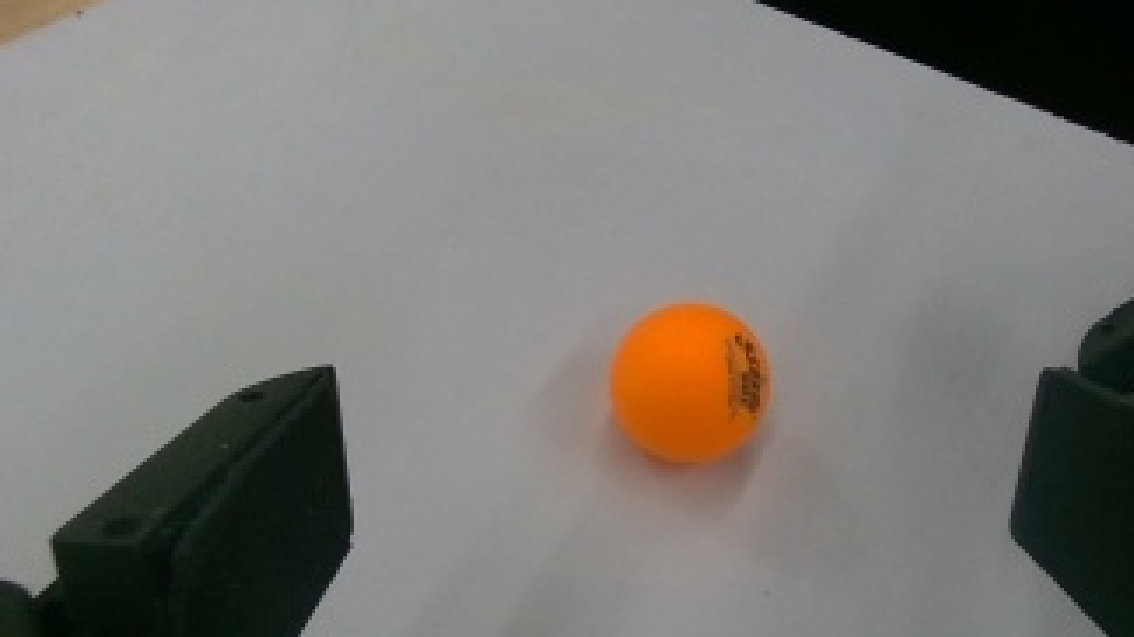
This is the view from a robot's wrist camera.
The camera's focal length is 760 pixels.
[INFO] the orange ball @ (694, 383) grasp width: 3.8 centimeters
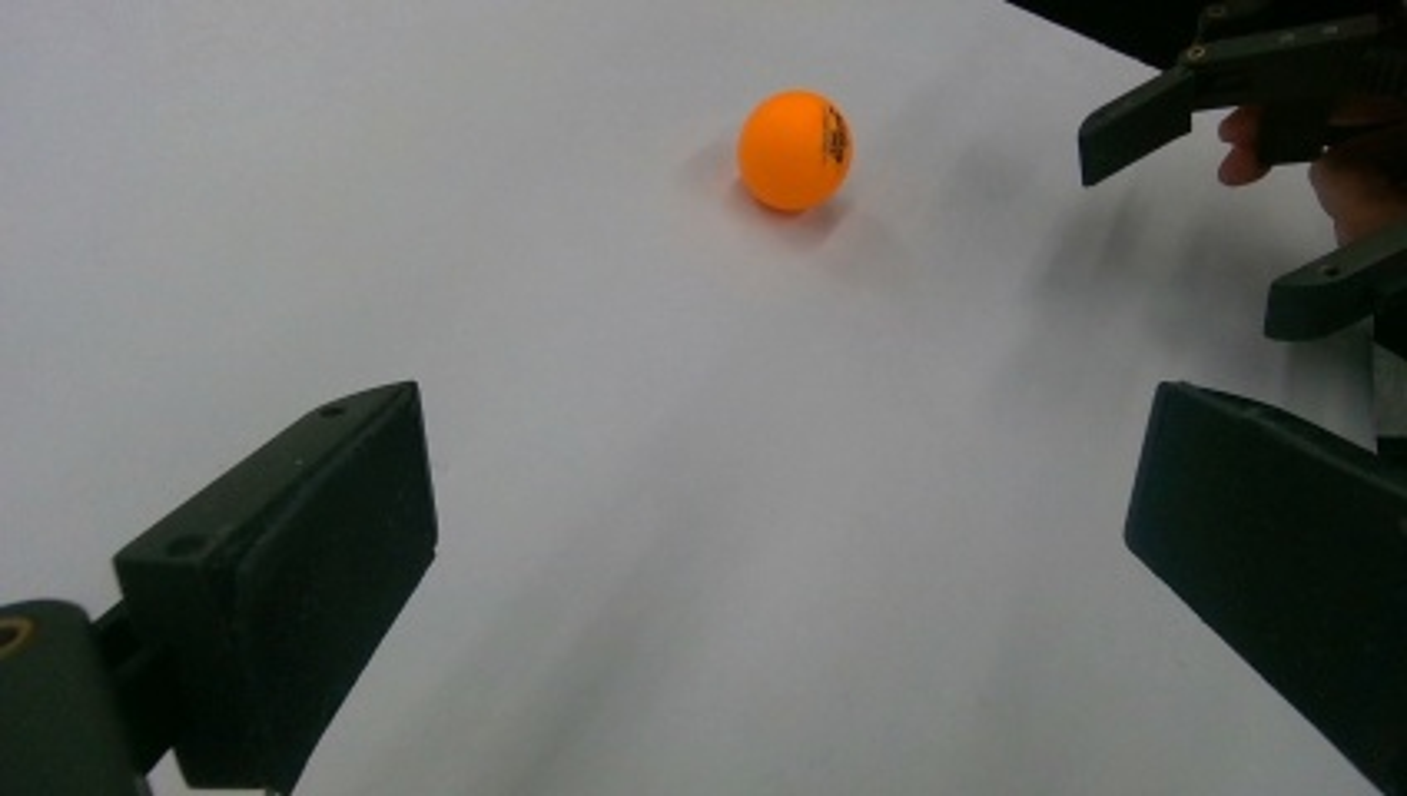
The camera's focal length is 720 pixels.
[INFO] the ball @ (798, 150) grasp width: 3.8 centimeters
